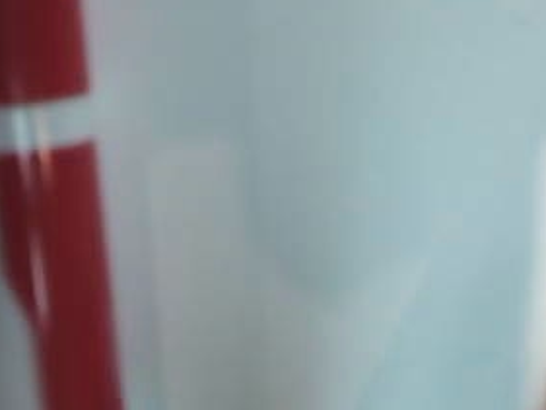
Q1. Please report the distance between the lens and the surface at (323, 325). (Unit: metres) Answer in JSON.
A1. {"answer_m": 0.095}

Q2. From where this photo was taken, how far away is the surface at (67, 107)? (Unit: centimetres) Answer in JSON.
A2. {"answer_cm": 7.6}

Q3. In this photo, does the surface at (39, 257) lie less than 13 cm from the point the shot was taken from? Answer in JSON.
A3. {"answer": true}

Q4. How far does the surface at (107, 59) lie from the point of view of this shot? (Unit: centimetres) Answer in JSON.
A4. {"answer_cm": 8.7}

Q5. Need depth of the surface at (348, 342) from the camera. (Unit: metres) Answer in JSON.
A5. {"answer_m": 0.096}

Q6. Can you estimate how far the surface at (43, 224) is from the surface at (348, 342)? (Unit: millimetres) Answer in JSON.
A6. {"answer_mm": 37}

